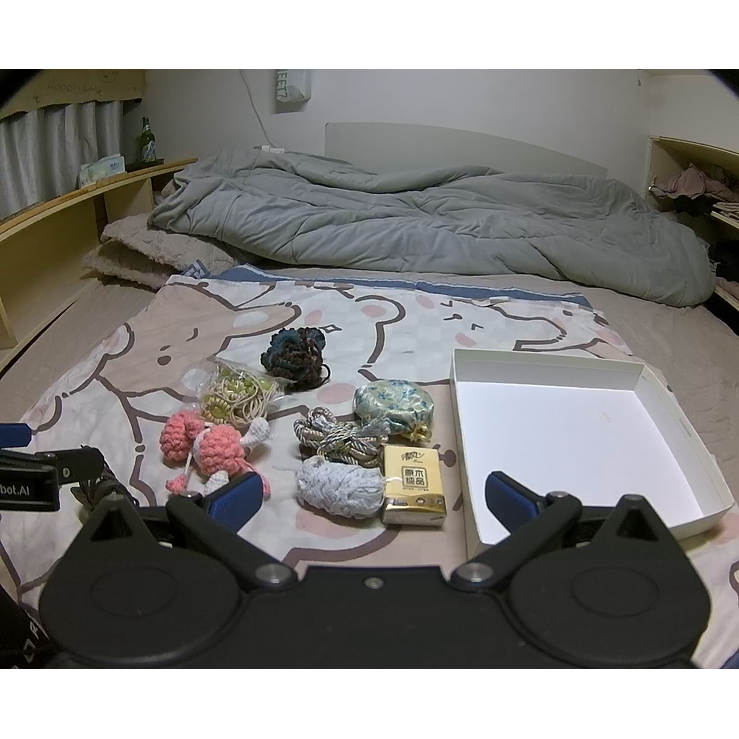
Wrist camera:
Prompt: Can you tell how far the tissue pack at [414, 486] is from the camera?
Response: about 28.5 cm

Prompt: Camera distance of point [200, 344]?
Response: about 51.7 cm

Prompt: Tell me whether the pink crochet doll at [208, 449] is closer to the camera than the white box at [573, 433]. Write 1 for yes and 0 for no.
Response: 1

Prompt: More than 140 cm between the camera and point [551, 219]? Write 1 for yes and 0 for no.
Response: 0

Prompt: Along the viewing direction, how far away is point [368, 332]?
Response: about 53.8 cm

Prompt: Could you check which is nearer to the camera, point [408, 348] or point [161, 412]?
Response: point [161, 412]

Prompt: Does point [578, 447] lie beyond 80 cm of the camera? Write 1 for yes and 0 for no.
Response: 0

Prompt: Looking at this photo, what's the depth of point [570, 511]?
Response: about 7.4 cm

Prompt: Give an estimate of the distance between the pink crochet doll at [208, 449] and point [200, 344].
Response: about 29.6 cm

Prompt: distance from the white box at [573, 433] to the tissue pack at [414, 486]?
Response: about 22.2 cm

